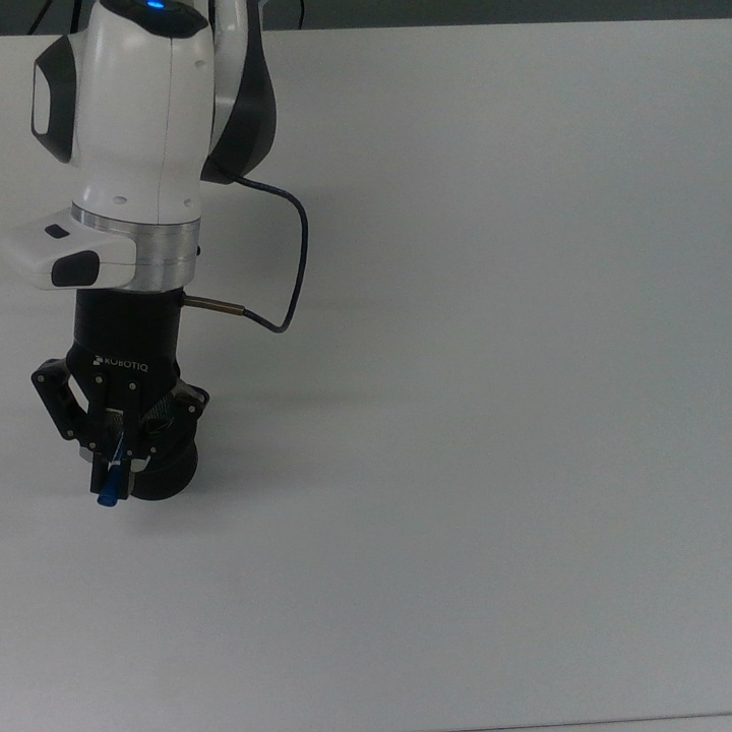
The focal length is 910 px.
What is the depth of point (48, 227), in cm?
59.5
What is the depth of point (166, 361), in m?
0.652
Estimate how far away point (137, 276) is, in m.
0.597
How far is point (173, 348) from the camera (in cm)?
65.0
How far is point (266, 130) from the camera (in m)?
0.686
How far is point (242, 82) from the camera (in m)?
0.667
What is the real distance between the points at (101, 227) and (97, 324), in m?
0.072
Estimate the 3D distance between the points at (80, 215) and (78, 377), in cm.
12.9
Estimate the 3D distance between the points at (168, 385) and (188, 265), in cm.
9.3
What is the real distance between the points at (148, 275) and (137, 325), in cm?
4.0
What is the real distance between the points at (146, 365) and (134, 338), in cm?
3.7
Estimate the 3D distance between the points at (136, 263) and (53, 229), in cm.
5.9
